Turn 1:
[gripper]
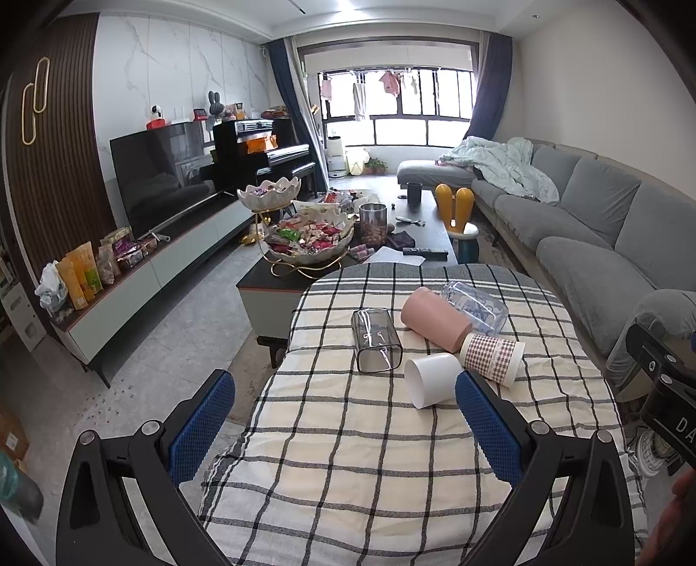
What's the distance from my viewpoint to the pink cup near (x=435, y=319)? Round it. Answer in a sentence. I'd say 41 centimetres.
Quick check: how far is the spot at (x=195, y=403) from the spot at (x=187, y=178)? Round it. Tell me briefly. Just about 231 centimetres.
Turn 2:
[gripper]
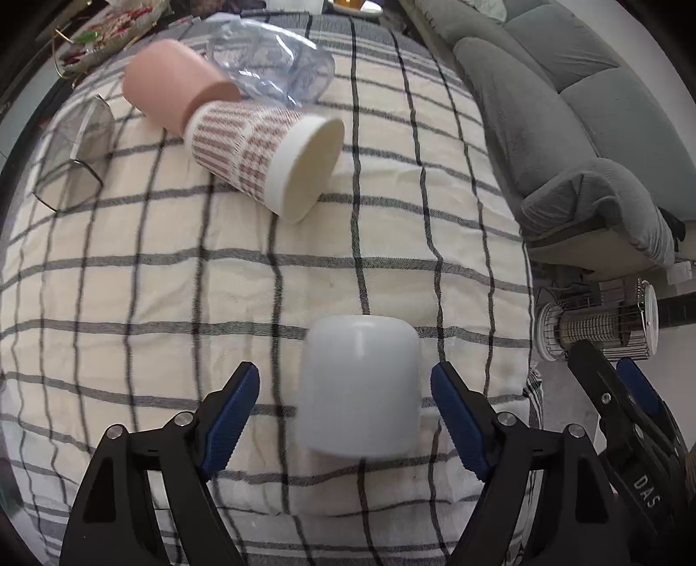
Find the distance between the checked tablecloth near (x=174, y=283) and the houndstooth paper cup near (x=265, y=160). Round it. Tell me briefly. Around 10 centimetres.
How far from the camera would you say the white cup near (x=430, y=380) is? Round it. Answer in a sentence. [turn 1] It's roughly 31 centimetres from the lens.
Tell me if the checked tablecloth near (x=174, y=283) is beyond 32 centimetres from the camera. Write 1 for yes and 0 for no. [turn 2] 0
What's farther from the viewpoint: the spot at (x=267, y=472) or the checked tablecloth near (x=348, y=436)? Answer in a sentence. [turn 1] The checked tablecloth near (x=348, y=436) is the more distant one.
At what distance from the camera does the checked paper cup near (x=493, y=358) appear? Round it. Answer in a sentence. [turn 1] The camera is 33 centimetres from the checked paper cup near (x=493, y=358).
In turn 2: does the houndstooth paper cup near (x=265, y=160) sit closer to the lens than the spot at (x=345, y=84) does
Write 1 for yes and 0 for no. 1
